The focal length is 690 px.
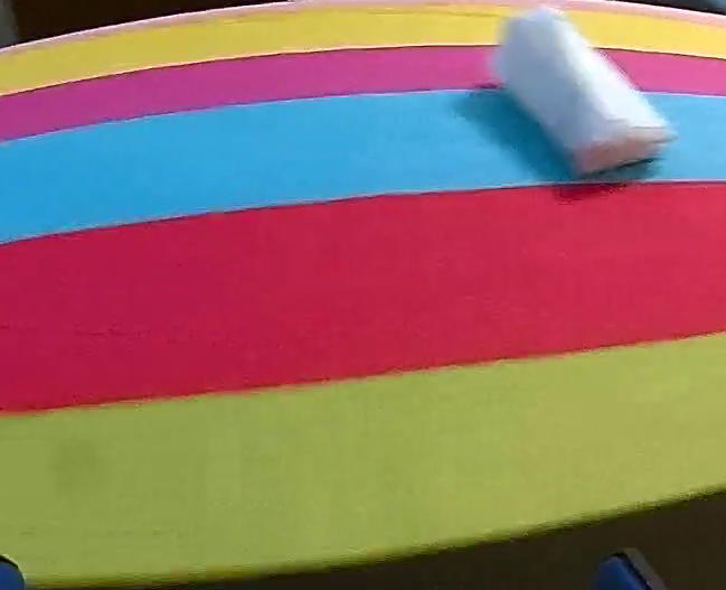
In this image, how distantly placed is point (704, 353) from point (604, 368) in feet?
0.102

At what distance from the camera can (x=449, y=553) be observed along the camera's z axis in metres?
0.125

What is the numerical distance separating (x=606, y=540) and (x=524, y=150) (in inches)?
5.46

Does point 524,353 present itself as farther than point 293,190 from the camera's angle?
No

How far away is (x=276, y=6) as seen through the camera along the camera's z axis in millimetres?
316

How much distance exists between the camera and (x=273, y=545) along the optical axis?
0.125 metres

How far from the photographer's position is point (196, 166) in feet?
0.703

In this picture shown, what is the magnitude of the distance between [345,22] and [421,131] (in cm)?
10.1

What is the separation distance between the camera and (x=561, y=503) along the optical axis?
13.3 cm

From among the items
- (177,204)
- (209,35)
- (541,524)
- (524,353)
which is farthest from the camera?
(209,35)

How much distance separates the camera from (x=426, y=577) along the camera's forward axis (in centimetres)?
12.1

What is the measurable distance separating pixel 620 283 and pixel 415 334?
0.203 ft

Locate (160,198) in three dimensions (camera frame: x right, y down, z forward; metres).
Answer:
(-0.061, -0.030, 0.201)

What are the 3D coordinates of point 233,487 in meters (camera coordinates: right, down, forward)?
(-0.026, 0.039, 0.134)

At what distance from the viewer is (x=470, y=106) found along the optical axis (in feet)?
0.805

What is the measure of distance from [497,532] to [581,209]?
0.112m

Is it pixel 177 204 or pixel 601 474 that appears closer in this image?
pixel 601 474

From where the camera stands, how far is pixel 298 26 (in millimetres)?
297

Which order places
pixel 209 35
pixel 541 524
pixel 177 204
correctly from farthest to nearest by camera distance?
pixel 209 35, pixel 177 204, pixel 541 524

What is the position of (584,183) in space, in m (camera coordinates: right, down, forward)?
(0.072, -0.037, 0.214)

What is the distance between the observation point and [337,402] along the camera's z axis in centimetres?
15.0

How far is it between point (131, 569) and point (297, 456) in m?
0.041
